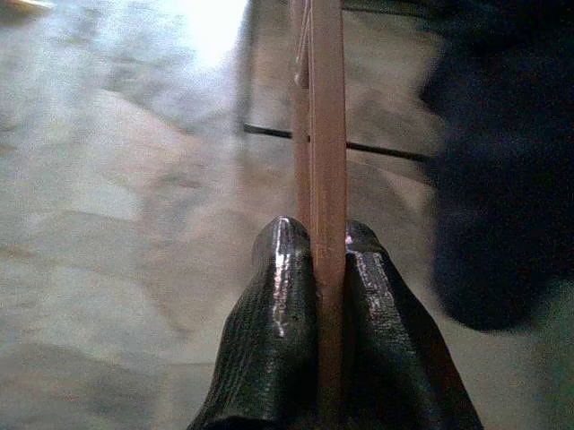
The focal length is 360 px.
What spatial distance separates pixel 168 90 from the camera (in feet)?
3.286

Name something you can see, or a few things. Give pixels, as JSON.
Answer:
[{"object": "thin pink hanger", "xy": [326, 134]}]

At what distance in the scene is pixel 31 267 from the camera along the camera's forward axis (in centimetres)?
75.4

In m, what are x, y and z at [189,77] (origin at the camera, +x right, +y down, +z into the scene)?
(-0.281, -0.382, 1.039)

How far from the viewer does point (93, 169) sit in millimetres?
852

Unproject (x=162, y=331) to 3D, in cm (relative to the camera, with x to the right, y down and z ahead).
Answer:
(-23.2, 22.4, 67.2)

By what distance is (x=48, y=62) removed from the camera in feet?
3.356

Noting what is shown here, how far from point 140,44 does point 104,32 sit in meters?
0.128

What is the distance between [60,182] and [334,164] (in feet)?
3.053

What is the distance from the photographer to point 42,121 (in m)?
0.907

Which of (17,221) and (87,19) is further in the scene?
(87,19)

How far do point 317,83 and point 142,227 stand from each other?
0.797m

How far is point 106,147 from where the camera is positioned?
882 millimetres

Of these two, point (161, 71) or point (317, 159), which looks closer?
point (317, 159)

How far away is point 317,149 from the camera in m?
0.070

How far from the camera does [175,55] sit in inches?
42.80

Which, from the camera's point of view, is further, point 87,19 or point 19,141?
point 87,19

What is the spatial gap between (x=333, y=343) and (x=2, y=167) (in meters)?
1.026
